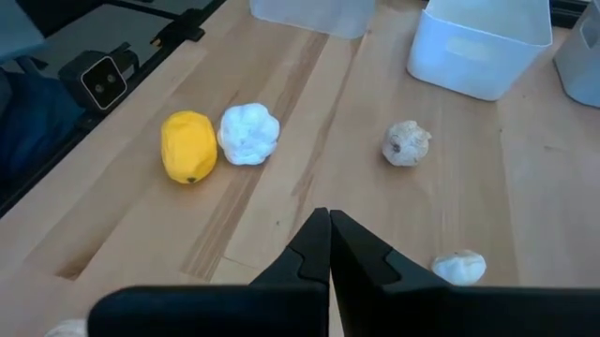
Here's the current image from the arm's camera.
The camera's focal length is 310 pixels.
If the camera were centred on the garlic bulb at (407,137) and should pan to centre the yellow lemon, which pan direction would be an error, left or right?
right

On a mirror-reversed display of this view, which side of the garlic bulb would the yellow lemon show up on, right or left?
right

